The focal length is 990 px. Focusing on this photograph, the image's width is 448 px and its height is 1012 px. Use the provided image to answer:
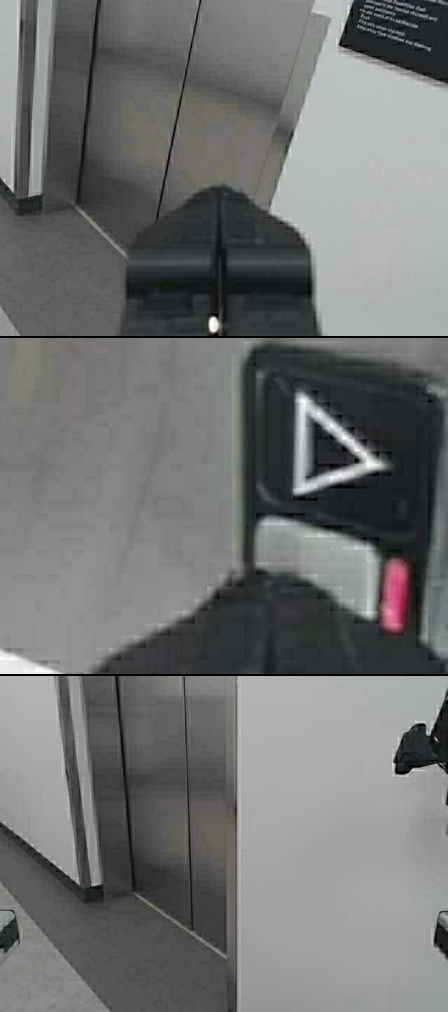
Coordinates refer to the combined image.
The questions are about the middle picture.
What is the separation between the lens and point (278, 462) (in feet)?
0.572

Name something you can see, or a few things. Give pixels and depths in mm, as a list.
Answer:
- call button (342,456): 166 mm

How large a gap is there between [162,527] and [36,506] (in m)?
0.032

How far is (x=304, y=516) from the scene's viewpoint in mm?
176

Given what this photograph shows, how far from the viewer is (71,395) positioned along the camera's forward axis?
196 millimetres

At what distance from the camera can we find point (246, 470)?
0.179 meters

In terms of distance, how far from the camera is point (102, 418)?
195mm

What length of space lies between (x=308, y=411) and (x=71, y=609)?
84 mm

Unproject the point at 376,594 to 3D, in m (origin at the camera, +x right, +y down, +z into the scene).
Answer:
(0.027, 0.016, 0.174)

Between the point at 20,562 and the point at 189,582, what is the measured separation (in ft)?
0.151

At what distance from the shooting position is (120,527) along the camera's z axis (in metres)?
0.205

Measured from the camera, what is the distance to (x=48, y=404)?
200 mm

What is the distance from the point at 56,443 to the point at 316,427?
0.203 feet

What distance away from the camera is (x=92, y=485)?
20.4 cm

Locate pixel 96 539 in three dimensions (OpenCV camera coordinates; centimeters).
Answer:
(-2.6, 0.7, 21.0)
